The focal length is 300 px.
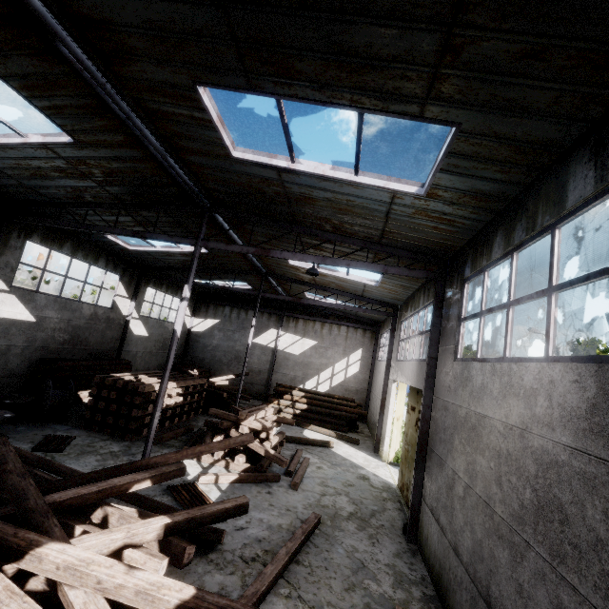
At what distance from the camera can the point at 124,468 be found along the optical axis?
20.5ft

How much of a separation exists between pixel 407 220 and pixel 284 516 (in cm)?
844

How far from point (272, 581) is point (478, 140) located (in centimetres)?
837

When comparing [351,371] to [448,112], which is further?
[351,371]

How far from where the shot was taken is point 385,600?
5863mm

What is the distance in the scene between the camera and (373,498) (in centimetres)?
1035

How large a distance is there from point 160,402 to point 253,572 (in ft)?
17.7

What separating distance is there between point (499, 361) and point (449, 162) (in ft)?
11.9

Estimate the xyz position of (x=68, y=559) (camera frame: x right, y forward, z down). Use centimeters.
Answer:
(-284, 365, 305)

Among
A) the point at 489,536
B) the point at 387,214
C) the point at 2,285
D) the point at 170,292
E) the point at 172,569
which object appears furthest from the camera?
the point at 170,292

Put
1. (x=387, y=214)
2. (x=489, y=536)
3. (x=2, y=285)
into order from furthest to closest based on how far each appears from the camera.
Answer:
(x=2, y=285) > (x=387, y=214) > (x=489, y=536)

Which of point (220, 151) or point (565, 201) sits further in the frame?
point (220, 151)

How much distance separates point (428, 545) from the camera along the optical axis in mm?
7137

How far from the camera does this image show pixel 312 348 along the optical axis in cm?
2502

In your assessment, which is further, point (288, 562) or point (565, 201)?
point (288, 562)

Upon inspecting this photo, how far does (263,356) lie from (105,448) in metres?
15.4

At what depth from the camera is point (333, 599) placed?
18.6 feet

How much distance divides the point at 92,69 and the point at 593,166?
810 centimetres

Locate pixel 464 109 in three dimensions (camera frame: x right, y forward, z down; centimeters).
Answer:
(225, 428, -274)

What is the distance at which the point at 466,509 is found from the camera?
561 cm

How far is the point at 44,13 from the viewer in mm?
4656

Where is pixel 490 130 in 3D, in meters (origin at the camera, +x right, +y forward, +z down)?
(2.74, 4.49, -2.56)

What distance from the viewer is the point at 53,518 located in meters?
4.28
